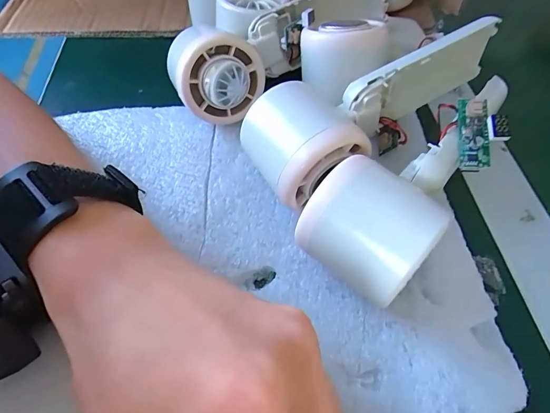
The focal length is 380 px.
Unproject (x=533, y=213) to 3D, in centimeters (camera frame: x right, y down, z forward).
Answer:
(16.2, 0.4, 23.9)

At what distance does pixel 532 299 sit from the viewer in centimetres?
20.9

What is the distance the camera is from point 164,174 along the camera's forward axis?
0.783 ft

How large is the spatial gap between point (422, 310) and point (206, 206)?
0.426ft

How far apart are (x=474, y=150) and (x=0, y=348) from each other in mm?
230

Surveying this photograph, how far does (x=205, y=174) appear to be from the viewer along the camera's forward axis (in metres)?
0.24

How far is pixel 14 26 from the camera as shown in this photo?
33.4cm

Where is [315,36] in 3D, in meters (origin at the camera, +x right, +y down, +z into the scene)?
(0.025, -0.106, 0.238)

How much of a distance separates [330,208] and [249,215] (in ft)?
0.21

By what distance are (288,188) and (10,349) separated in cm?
13.9

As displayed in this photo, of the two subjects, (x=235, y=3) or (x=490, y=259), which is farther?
(x=235, y=3)

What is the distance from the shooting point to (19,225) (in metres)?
0.15

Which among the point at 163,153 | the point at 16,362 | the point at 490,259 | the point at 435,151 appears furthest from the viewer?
the point at 163,153

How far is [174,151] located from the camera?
0.818 feet

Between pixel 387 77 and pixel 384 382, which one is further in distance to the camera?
pixel 387 77

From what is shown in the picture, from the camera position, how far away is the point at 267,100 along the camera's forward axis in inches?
8.47

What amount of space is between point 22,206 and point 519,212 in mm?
266

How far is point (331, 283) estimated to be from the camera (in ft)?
0.65

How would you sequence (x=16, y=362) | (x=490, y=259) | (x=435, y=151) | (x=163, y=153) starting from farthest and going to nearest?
(x=163, y=153), (x=490, y=259), (x=435, y=151), (x=16, y=362)

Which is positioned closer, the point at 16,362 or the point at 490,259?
the point at 16,362

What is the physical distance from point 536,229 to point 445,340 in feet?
0.35

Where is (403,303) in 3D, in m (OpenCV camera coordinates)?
(0.065, 0.049, 0.194)

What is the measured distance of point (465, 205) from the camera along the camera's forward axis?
229 millimetres
